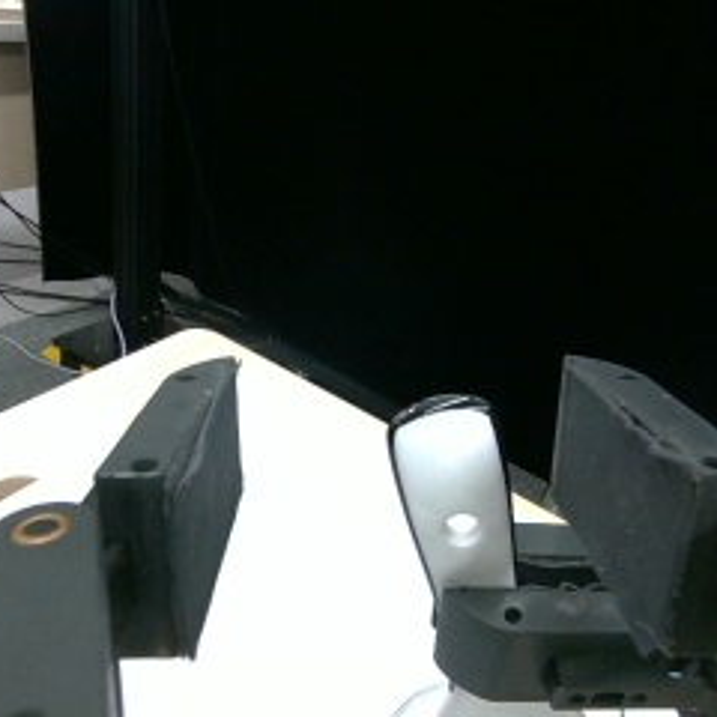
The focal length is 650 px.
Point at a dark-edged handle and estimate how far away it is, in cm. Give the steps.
Pixel: (449, 500)
Opposite edges: (410, 517), (509, 493)
Size in the image = sqrt((509 - 410)^2 + (517 - 493)^2) = 102 px
Real size ≈ 1.7 cm
Distance from the camera = focal length * real size / size in the image = 650 * 1.7 / 102 = 10.8 cm
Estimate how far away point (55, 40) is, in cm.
124.8
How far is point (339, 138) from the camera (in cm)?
118.6
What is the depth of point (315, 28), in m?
1.13
